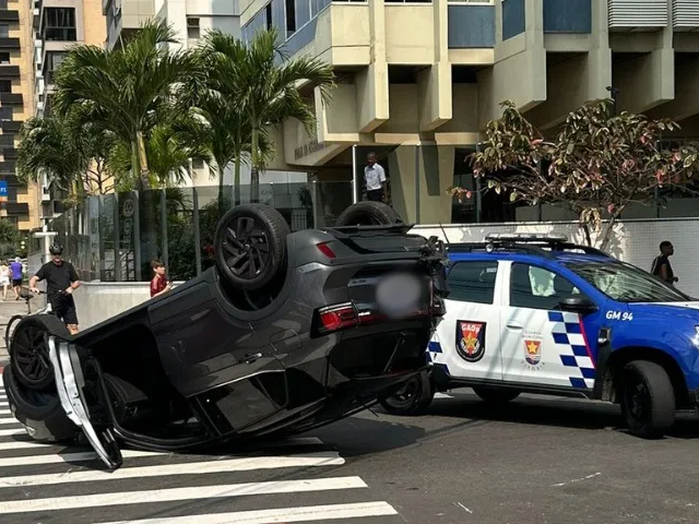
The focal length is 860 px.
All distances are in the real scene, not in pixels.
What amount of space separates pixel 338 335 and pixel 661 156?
1036cm

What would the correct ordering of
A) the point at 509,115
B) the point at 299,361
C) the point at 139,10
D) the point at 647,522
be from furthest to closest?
the point at 139,10, the point at 509,115, the point at 299,361, the point at 647,522

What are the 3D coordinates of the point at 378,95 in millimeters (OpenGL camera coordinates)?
(684, 3938, -20395)

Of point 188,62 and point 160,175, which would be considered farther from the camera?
point 160,175

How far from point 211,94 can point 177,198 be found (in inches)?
117

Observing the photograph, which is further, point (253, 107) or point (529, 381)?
point (253, 107)

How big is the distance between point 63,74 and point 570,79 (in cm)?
1170

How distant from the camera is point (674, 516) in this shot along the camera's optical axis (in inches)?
215

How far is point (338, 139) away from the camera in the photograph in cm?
2203

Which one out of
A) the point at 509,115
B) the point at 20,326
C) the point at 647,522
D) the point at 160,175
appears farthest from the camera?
the point at 160,175

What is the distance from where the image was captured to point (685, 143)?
51.0ft

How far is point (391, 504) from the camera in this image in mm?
5826

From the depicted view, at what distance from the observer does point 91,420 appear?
6.83 meters

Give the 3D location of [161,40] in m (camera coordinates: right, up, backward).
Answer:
(-4.24, 4.98, -19.38)

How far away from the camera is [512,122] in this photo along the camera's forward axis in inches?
611

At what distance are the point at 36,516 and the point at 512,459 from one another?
3735mm

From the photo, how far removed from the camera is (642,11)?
19.3 meters

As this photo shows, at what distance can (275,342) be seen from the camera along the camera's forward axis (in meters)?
6.51

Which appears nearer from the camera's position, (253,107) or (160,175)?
(253,107)

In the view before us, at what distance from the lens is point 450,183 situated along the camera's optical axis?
17592 millimetres

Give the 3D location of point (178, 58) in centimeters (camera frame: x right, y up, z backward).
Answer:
(-376, 448, -1895)

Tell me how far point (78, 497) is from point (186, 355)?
1385mm

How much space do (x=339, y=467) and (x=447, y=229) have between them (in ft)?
37.1
